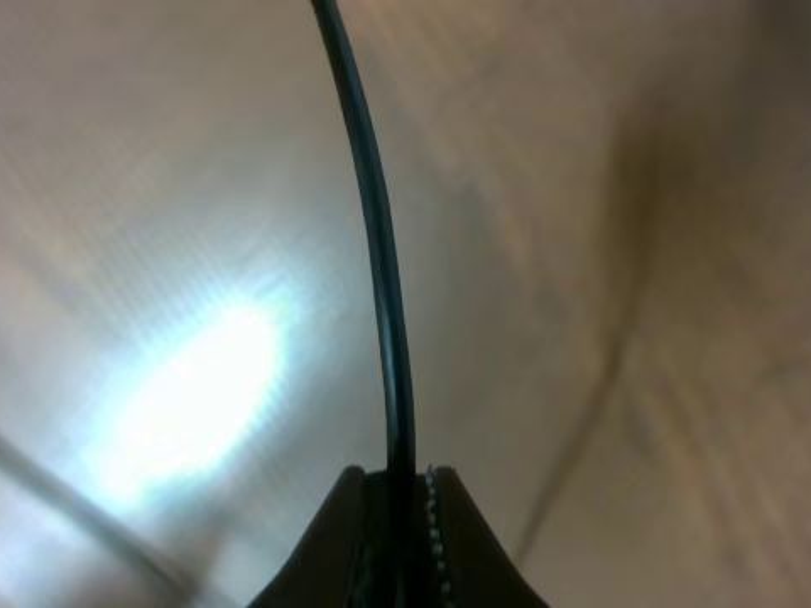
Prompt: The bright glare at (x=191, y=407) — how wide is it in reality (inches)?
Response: approximately 2.1 in

